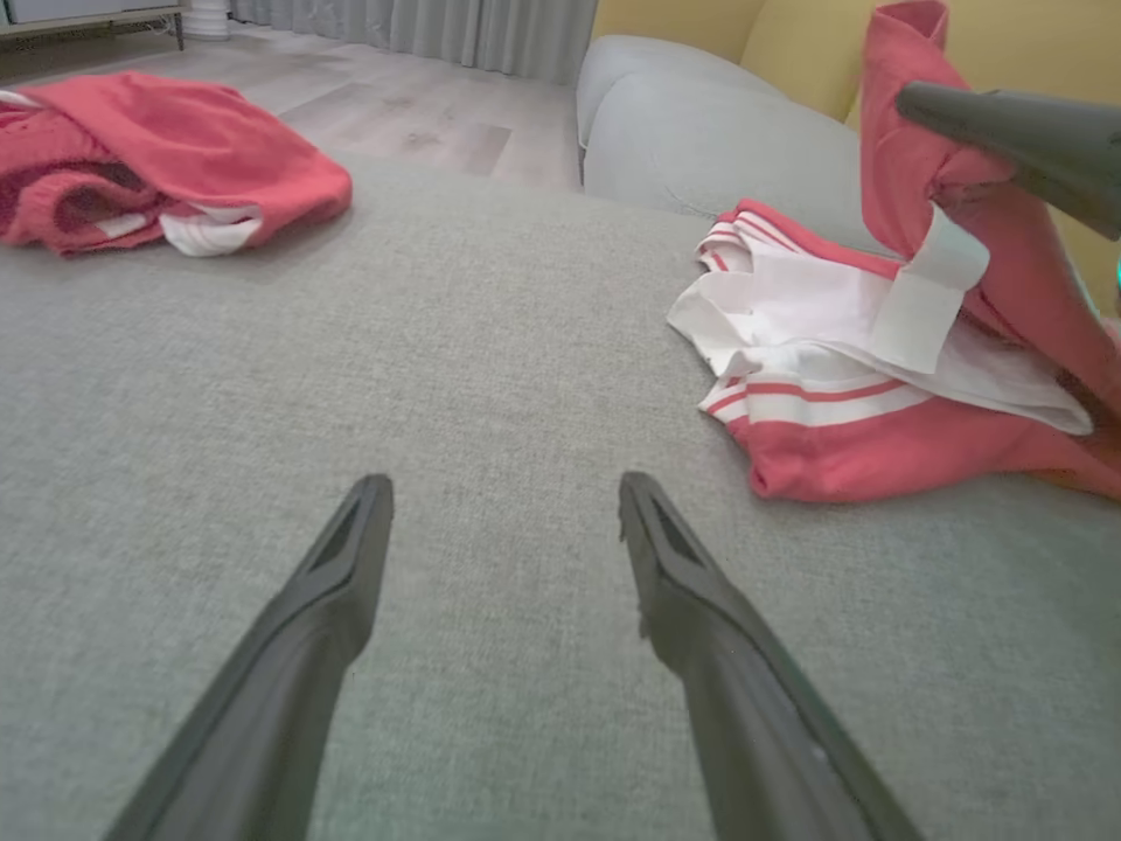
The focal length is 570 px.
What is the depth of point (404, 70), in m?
2.753
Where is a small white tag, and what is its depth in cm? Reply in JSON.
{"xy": [928, 298], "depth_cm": 19.5}
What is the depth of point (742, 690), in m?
0.066
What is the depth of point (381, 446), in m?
0.185
